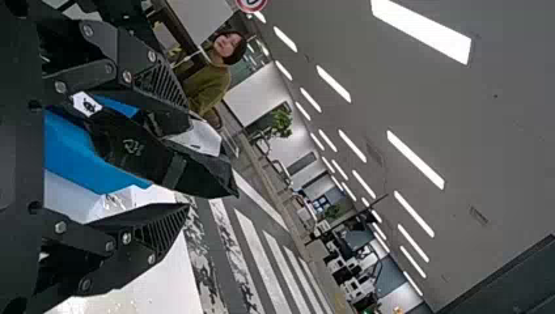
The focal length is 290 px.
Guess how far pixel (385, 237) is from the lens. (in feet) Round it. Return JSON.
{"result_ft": 30}
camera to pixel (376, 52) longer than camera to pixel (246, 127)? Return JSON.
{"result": false}
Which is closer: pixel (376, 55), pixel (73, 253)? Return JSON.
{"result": "pixel (73, 253)"}
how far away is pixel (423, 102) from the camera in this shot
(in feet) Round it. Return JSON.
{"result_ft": 12}
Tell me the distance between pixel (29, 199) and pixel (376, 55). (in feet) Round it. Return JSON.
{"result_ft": 14}
